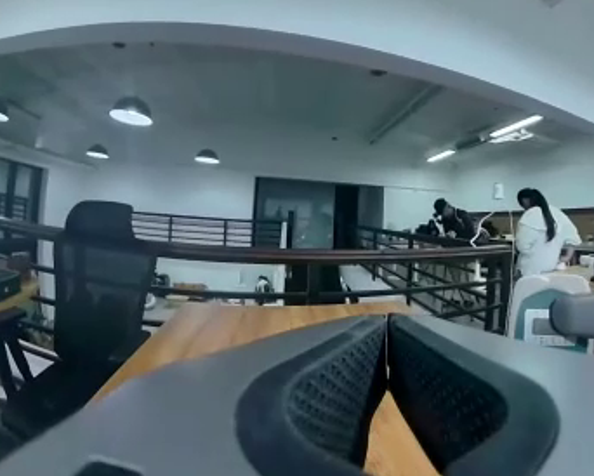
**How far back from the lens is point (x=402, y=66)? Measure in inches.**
54.1 in

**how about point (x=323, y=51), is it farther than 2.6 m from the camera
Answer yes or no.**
no

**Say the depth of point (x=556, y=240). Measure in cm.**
143.7 cm

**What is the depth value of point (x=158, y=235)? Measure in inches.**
257.7 in

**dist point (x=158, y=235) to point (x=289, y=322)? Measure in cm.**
636.2 cm

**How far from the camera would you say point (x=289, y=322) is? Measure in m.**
1.128 m

